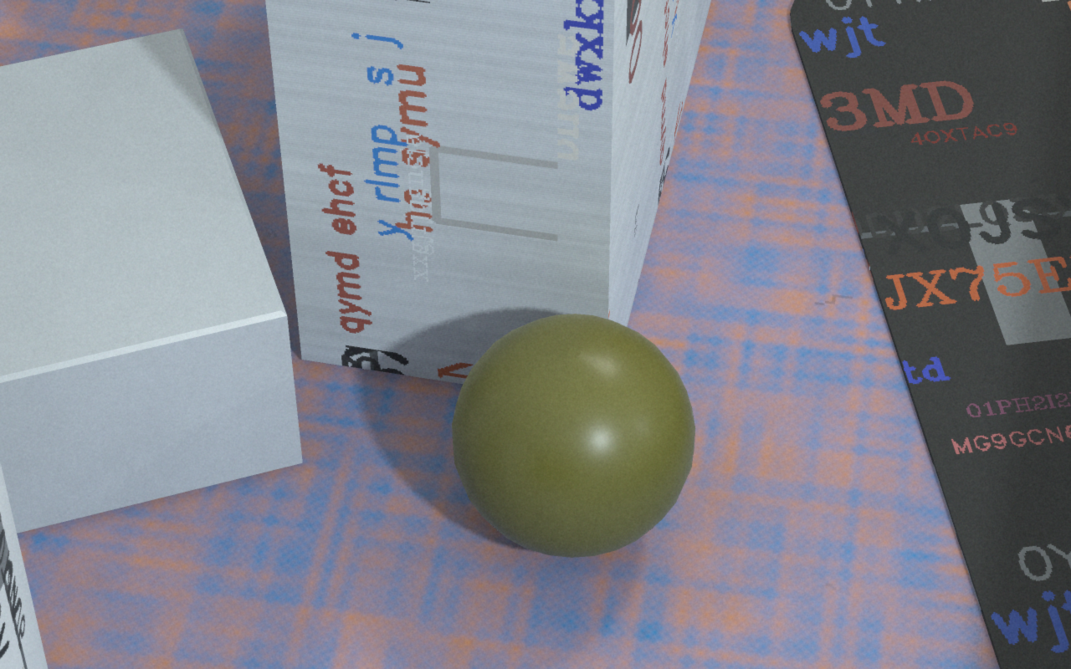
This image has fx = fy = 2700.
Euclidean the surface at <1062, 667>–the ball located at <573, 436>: 3.7 in
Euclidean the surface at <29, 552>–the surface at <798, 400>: 5.7 in
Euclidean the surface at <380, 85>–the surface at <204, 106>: 2.3 in
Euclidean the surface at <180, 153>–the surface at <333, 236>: 1.3 in
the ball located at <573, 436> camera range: 17.9 in
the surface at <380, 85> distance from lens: 18.1 in
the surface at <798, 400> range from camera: 20.0 in
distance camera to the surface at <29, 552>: 19.1 in
